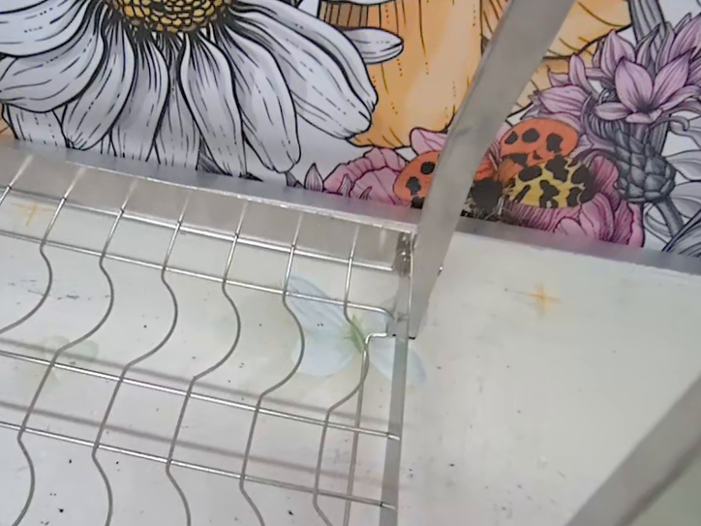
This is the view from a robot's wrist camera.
Work out which of the surface at (324,483) and the surface at (556,181) is closer to the camera.
=> The surface at (324,483).
What distance separates the surface at (47,323) from the surface at (122,73)?
=> 20.4 centimetres.
i need the depth for the surface at (47,323)
=> 40.2 centimetres.
For the log: distance between the surface at (14,345) and the surface at (654,466)?
=> 38.6 centimetres.
Would you say the surface at (563,353) lies more than 20 centimetres from where the camera is? (yes/no)
=> Yes.
In this picture, how far from the camera is the surface at (122,73)?
=> 51.8 centimetres.
Verify: the surface at (14,345) has smaller depth from the camera than the surface at (654,466). (yes/no)
=> No.
